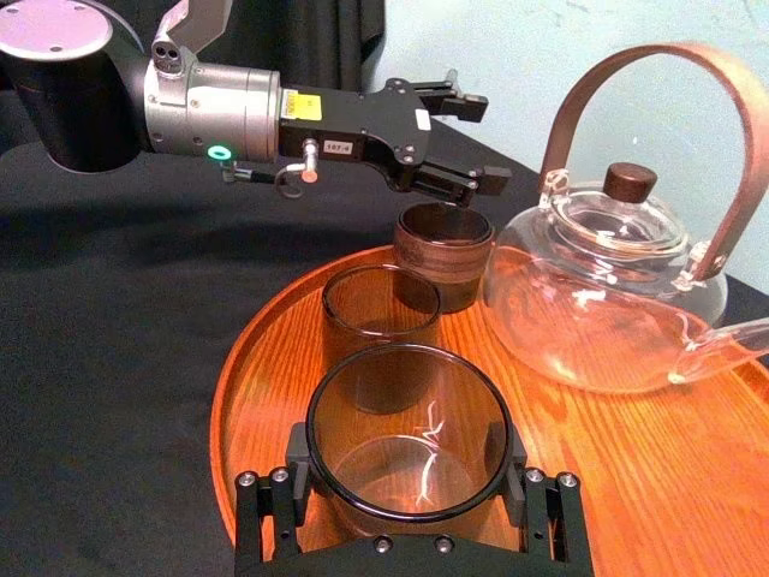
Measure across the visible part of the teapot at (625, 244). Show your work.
Physical size ≈ 19.4 cm
Endpoints: (625, 51), (625, 392)
Size in pixels = 392 - 51 = 341 px
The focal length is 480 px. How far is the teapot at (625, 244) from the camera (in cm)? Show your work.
Distance from the camera = focal length × physical size / size in pixels = 480 × 19.4 / 341 = 27.3 cm
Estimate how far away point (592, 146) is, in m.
0.552
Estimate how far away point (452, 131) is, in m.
0.765
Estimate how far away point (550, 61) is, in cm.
57.8
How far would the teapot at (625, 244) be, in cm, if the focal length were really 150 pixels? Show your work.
Distance from the camera = focal length × physical size / size in pixels = 150 × 19.4 / 341 = 8.5 cm
